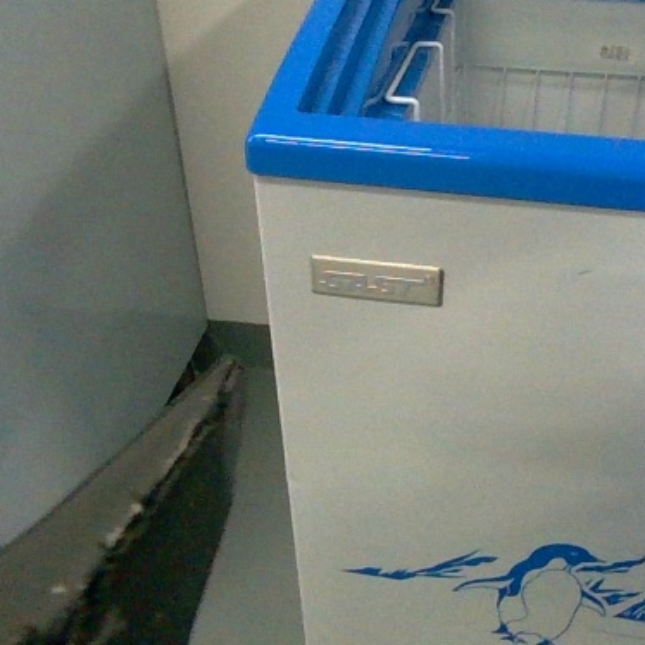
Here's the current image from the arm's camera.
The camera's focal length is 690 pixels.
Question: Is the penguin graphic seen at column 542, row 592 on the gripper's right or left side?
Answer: Right

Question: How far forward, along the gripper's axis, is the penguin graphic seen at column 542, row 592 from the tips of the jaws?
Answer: 212 millimeters

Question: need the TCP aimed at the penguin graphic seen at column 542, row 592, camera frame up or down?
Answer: Down

